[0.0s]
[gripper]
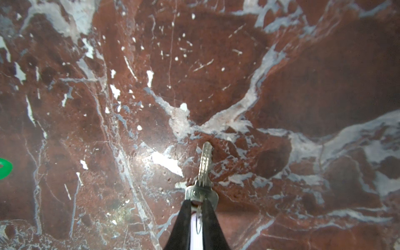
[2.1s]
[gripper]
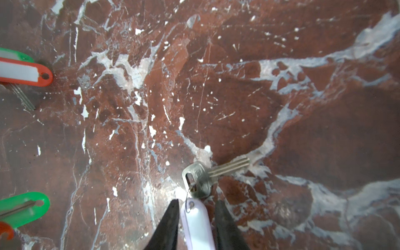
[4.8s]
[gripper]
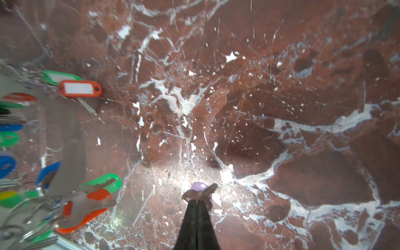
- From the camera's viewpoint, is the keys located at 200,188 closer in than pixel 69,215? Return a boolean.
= False
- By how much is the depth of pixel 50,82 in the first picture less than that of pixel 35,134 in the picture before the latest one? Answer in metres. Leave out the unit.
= 0.062
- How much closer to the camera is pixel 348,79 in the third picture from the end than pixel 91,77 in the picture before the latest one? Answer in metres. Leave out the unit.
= 0.068
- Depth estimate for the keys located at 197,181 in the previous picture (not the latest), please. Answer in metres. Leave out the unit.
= 0.112
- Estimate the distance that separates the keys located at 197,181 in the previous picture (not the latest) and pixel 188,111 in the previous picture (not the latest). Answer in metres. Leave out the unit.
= 0.053
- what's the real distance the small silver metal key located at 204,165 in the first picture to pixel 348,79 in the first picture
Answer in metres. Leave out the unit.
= 0.096
